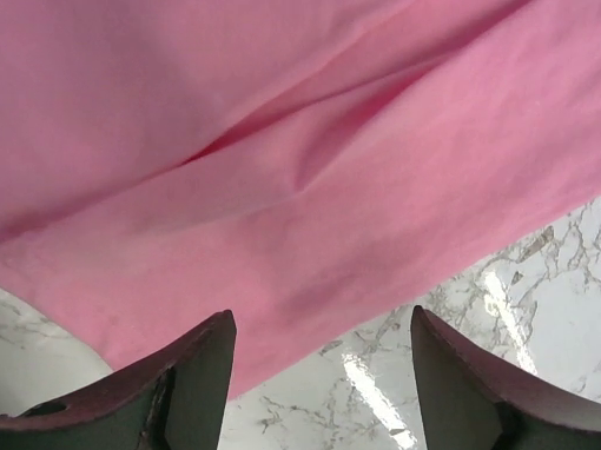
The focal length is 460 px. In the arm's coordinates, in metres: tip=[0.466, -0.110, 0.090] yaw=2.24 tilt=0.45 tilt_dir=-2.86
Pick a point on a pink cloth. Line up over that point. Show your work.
Pink cloth: at (285, 152)
Going straight down, the gripper lands at: (291, 226)
Offset right in the image ≈ -0.001 m
Offset up in the image ≈ 0.035 m
Image right, in the arm's axes = (cos(yaw), sin(yaw)) = (cos(2.24), sin(2.24)) = (-0.620, 0.784)
Image up, in the arm's axes = (-sin(yaw), cos(yaw)) = (-0.784, -0.620)
Move = offset right × image right + offset up × image up = -0.001 × (-0.620, 0.784) + 0.035 × (-0.784, -0.620) = (-0.027, -0.022) m
New position = tip + move = (0.466, -0.110) + (-0.027, -0.022) = (0.439, -0.132) m
Distance to move = √((-0.027)² + (-0.022)²) = 0.035 m
Lined up already (within 0.02 m)? 0.035 ≥ 0.02, so no
